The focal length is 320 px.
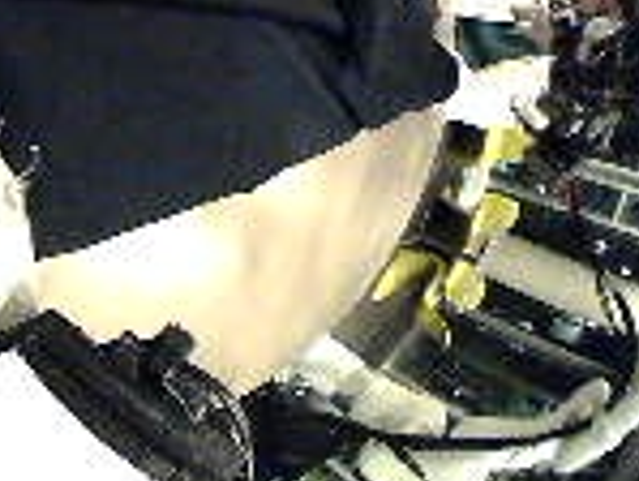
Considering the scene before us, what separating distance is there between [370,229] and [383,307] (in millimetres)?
3269

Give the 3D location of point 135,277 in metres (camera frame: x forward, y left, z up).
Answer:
(0.240, 0.139, -0.038)

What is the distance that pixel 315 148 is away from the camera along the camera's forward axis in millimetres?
302

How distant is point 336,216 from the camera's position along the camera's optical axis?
42.9 centimetres

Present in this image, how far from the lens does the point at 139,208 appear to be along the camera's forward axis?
193 mm

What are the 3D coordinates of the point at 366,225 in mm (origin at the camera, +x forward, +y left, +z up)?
(510, -69, 20)

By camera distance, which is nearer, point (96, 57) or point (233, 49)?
point (96, 57)

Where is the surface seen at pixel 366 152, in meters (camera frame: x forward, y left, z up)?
(0.418, -0.062, 0.106)

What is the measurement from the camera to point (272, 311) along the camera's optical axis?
1.390 feet

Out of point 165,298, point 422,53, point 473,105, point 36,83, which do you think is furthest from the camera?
point 473,105

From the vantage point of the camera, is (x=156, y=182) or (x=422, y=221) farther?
(x=422, y=221)

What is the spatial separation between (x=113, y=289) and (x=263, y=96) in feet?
0.630

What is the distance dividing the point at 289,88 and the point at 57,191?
0.186m

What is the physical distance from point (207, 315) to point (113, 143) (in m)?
0.220

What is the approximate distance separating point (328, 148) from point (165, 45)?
0.655ft

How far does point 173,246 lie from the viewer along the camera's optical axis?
0.254m

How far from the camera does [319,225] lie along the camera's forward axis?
1.331 feet

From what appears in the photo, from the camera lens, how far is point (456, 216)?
3448 mm

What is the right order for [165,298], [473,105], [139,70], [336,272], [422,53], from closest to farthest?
[139,70], [165,298], [422,53], [336,272], [473,105]

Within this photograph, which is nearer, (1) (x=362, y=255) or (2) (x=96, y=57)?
(2) (x=96, y=57)

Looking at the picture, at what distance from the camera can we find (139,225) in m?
0.202

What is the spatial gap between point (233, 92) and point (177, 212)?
0.096m

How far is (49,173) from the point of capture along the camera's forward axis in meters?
0.137
